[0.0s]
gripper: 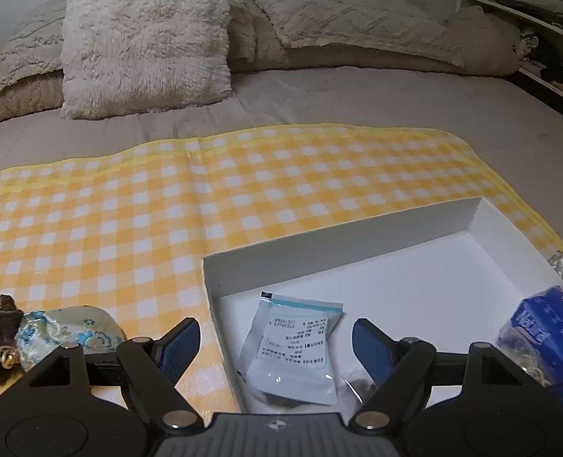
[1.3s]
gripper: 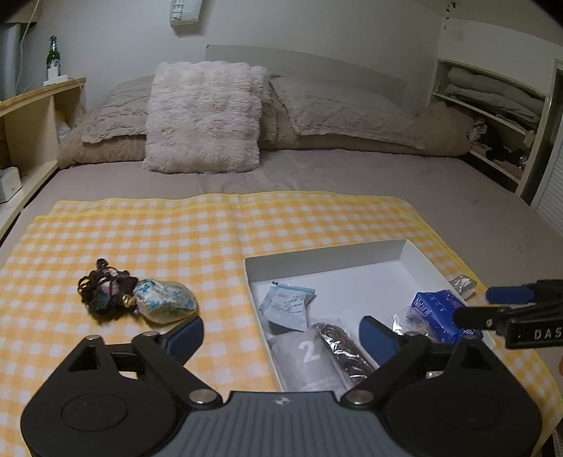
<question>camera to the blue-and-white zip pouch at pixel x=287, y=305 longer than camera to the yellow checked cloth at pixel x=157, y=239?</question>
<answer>nope</answer>
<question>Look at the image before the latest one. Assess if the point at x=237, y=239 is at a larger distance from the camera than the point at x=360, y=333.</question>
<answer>yep</answer>
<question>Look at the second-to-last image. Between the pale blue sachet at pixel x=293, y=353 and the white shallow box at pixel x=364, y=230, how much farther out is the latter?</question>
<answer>around 7.0 cm</answer>
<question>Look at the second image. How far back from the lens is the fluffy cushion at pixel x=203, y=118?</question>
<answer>around 68.6 cm</answer>
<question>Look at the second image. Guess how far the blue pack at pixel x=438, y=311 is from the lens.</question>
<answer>around 30.5 cm</answer>
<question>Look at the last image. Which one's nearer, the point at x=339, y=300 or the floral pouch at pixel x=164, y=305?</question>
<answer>the floral pouch at pixel x=164, y=305</answer>
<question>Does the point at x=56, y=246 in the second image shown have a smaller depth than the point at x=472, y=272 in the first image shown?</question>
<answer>nope</answer>
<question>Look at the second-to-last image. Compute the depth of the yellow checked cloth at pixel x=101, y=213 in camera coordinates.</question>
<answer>around 33.9 cm</answer>
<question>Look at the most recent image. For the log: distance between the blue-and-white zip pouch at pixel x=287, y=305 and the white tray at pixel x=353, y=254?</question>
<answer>around 16.1 cm</answer>
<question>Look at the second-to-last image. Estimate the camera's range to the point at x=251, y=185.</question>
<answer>around 39.1 cm</answer>
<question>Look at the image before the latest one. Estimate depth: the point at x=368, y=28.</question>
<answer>around 78.0 cm</answer>
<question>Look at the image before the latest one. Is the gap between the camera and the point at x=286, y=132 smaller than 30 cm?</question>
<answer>nope</answer>
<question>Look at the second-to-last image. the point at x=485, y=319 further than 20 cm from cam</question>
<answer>yep</answer>
